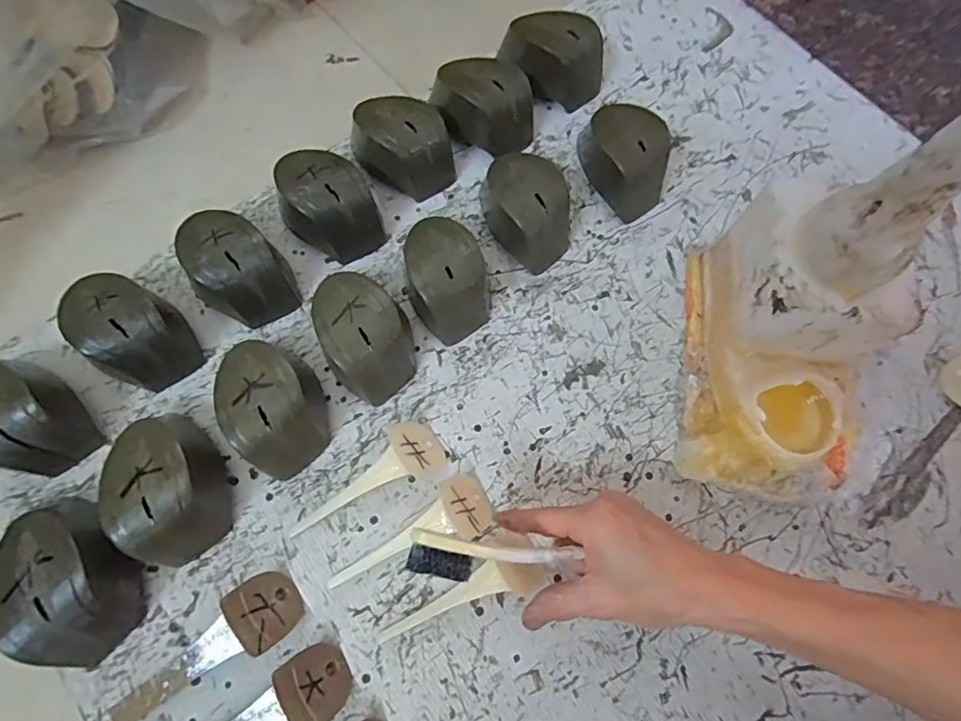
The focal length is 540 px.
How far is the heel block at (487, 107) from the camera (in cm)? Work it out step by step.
Opposite edges: (428, 100), (533, 100)
Actual size ~ 10.4 cm
Apparent size = 533 - 428 = 105 px
Distance = focal length * actual size / apparent size = 540 * 10.4 / 105 = 53.5 cm
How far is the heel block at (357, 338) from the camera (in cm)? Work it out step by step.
Opposite edges: (319, 284), (404, 386)
Actual size ~ 11.1 cm
Apparent size = sqrt((404 - 319)**2 + (386 - 284)**2) = 133 px
Distance = focal length * actual size / apparent size = 540 * 11.1 / 133 = 45.1 cm
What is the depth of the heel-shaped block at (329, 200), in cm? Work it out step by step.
Opposite edges: (306, 149), (348, 263)
Actual size ~ 11.1 cm
Apparent size = sqrt((348 - 306)**2 + (263 - 149)**2) = 121 px
Distance = focal length * actual size / apparent size = 540 * 11.1 / 121 = 49.5 cm
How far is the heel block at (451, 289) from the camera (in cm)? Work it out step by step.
Opposite edges: (431, 216), (453, 345)
Actual size ~ 11.4 cm
Apparent size = sqrt((453 - 431)**2 + (345 - 216)**2) = 131 px
Distance = focal length * actual size / apparent size = 540 * 11.4 / 131 = 47.0 cm
